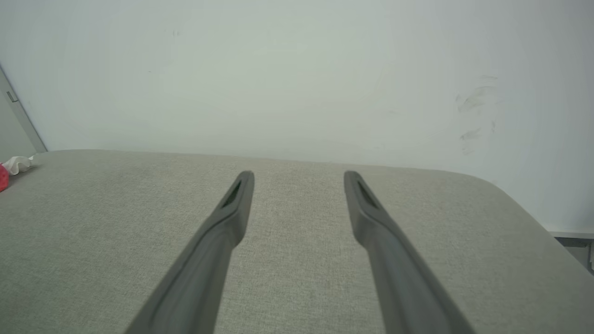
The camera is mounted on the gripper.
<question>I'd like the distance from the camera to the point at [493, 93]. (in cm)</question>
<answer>52.2</answer>
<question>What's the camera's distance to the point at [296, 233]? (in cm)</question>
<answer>29.0</answer>
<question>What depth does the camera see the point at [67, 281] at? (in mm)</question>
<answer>230</answer>
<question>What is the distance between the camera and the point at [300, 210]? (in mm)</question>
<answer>329</answer>
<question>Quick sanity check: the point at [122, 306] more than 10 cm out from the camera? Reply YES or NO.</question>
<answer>YES</answer>
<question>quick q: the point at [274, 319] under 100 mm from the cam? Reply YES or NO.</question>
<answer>NO</answer>
